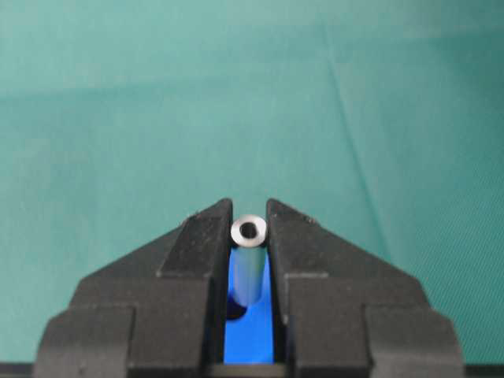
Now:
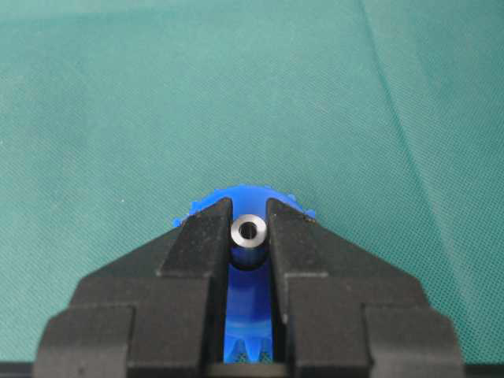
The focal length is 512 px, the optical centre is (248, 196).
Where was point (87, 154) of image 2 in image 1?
[96, 214]
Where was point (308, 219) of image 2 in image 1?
on the gripper
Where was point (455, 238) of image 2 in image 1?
hidden
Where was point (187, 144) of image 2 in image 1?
[183, 204]
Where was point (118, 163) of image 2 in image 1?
[124, 222]
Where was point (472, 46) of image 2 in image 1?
[429, 115]
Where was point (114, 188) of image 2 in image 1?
[120, 244]
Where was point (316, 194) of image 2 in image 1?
hidden
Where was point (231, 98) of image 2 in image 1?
[221, 163]
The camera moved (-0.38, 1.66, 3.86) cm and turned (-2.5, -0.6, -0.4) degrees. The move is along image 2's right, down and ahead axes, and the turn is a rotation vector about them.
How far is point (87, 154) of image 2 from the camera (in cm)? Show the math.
Same point in image 1: (96, 214)
Lens distortion: small
Corrected for the turn = (96, 214) rotated by (2.5, 0.6, 0.4) degrees = (102, 191)
Shift in y = 191 − 154 = 37 px
Pixels from centre = 191 − 196 = -5 px
Depth = (focal length × move down − pixels from centre × move ahead) ÷ shift = (512 × 1.66 − (-5) × 3.86) ÷ 37 = (849.92 − (-19.3)) ÷ 37 = 869.22 ÷ 37 = 23.5 cm
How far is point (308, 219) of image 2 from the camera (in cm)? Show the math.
Same point in image 1: it moves with the camera, so can't triangulate
Depth by eye ≈ 13.0 cm
